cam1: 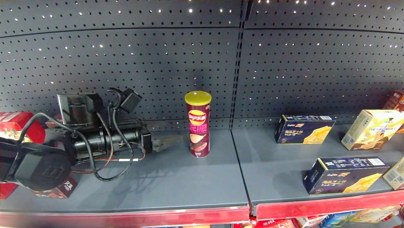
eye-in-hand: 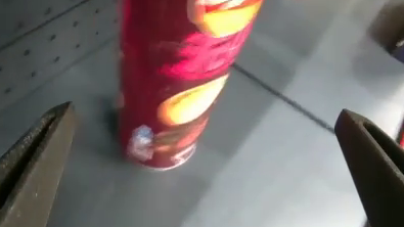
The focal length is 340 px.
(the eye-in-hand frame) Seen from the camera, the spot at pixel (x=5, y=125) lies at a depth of 25 cm.
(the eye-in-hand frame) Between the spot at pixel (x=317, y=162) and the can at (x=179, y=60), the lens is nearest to the can at (x=179, y=60).
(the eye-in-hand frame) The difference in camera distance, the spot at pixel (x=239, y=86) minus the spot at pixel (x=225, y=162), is 6 cm.
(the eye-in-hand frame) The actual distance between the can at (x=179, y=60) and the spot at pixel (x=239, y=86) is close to 17 cm.
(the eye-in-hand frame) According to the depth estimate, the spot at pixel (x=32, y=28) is 24 cm from the camera.
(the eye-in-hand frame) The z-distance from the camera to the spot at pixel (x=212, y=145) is 28 cm.
